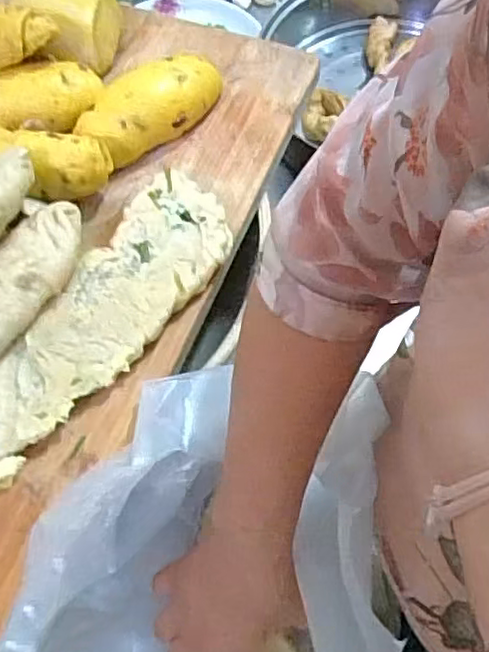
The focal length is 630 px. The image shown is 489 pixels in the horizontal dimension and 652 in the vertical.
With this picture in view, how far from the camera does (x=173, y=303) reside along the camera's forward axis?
41.4 cm

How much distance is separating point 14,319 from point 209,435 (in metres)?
0.135

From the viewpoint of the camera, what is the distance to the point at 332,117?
651 millimetres

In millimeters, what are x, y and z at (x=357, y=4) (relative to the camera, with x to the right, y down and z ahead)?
(132, -377, 705)

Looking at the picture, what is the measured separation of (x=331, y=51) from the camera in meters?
0.728

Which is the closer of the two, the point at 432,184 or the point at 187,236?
the point at 432,184

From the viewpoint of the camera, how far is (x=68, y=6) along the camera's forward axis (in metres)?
0.500

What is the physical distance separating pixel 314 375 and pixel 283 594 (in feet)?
0.462

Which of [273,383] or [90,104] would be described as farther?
[90,104]

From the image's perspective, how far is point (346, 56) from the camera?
0.725m

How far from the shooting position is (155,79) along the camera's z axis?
459 mm

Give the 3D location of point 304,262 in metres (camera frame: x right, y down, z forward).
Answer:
(0.029, -0.030, 0.296)

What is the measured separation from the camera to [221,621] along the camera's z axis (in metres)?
0.402

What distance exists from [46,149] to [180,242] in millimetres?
109

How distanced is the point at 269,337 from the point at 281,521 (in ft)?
0.351

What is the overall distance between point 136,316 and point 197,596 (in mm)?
184

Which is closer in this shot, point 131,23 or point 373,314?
point 373,314

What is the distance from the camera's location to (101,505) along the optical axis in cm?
30.7

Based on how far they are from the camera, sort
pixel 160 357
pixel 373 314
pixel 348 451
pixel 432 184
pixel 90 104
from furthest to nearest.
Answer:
1. pixel 90 104
2. pixel 160 357
3. pixel 348 451
4. pixel 373 314
5. pixel 432 184

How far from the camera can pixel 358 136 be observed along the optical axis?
27.3cm

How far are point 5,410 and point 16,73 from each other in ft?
0.805

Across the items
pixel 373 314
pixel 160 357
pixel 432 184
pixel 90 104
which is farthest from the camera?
pixel 90 104

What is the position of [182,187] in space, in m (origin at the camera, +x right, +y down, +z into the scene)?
(-0.042, -0.097, 0.439)
